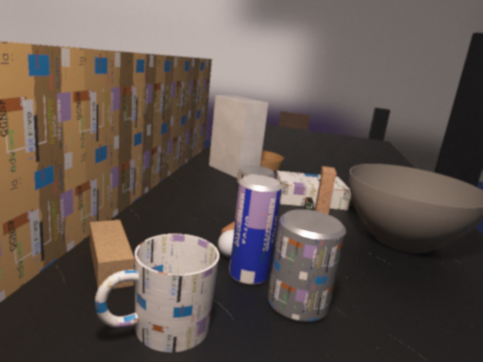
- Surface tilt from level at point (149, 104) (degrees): 90 degrees
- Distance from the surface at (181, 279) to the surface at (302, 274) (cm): 13.8 cm
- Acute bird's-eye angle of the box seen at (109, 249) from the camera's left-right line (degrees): 65 degrees
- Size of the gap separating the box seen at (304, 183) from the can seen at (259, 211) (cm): 26.6 cm
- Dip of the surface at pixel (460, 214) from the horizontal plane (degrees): 83 degrees
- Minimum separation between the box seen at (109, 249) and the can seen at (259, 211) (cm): 12.2 cm
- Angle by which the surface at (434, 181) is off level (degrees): 81 degrees
